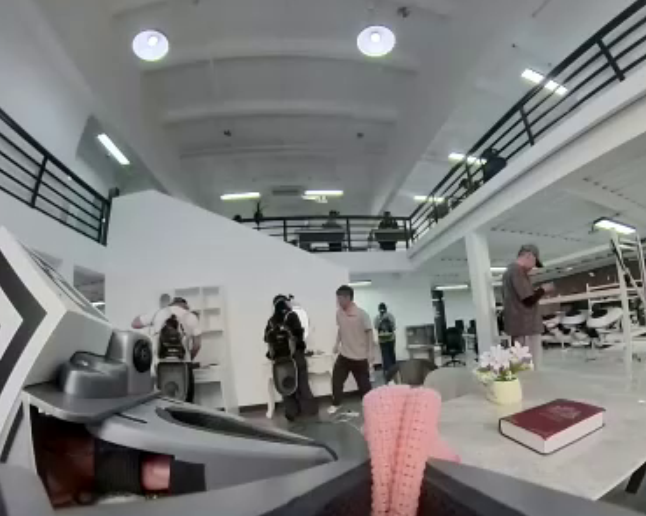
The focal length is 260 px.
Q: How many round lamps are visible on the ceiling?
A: Two
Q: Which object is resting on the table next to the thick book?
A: A small pot of flowers
Q: Estimate, in the real 3D scene, the distance from the spot at (396,439) to the spot at (289,97). A rough figure will do. Reply in plain English.
A: 563cm or so.
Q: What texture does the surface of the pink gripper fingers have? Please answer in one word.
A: Bumpy
Q: distance from camera to the spot at (592,160)? A rough figure will do. Reply in plain English.
A: The spot at (592,160) sits about 164cm away.
Q: Camera distance of the spot at (396,439)? A rough figure will do. Reply in plain English.
A: Its depth is about 7cm.
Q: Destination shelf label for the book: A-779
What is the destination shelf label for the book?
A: A-779
